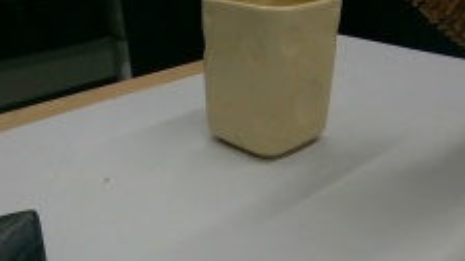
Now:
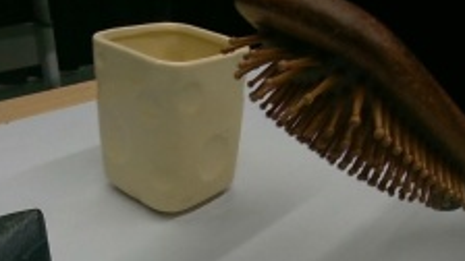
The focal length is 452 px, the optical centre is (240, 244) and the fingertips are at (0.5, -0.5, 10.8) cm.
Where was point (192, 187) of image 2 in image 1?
[290, 130]
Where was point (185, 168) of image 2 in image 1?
[284, 111]
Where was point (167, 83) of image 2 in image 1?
[272, 29]
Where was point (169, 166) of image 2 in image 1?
[269, 110]
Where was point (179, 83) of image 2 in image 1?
[283, 28]
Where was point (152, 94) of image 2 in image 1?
[257, 40]
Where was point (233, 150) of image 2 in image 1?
[326, 96]
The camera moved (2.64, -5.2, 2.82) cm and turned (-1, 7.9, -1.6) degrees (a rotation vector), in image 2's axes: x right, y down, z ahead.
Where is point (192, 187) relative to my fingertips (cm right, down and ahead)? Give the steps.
Match in image 1: (290, 130)
Lens distortion: small
Corrected for the turn = (290, 130) rotated by (1, -7.9, 1.6) degrees = (231, 123)
Shift in y = 123 - 187 = -64 px
Pixels from centre = 123 - 244 = -121 px
Depth = (focal length × move down - pixels from centre × move ahead) / shift = (452 × (-5.2) - (-121) × 2.82) / (-64) = (-2350.4 - (-341.22)) / (-64) = -2009.18 / (-64) = 31.4 cm
Right of the camera = (x - centre x) × depth / focal length = (192 - 240) × 31.4 / 452 = -3.3 cm
Down from the camera = (y - centre y) × depth / focal length = (187 - 244) × 31.4 / 452 = -4.0 cm
From the fingertips = (right, down, depth) - fingertips = (-3.3, -4.0, 31.4) - (0.5, -0.5, 10.8) = (-3.8, -3.5, 20.6) cm
Between the fingers? no
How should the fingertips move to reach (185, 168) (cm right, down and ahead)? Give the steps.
Match in image 1: (284, 111)
Lens distortion: small
Corrected for the turn = (284, 111) rotated by (1, -7.9, 1.6) degrees = (225, 103)
Shift in y = 103 - 168 = -65 px
Pixels from centre = 103 - 244 = -141 px
Depth = (focal length × move down - pixels from centre × move ahead) / shift = (452 × (-5.2) - (-141) × 2.82) / (-65) = (-2350.4 - (-397.62)) / (-65) = -1952.78 / (-65) = 30.0 cm
Right of the camera = (x - centre x) × depth / focal length = (185 - 240) × 30.0 / 452 = -3.7 cm
Down from the camera = (y - centre y) × depth / focal length = (168 - 244) × 30.0 / 452 = -5.0 cm
From the fingertips = (right, down, depth) - fingertips = (-3.7, -5.0, 30.0) - (0.5, -0.5, 10.8) = (-4.2, -4.5, 19.2) cm
Between the fingers? no
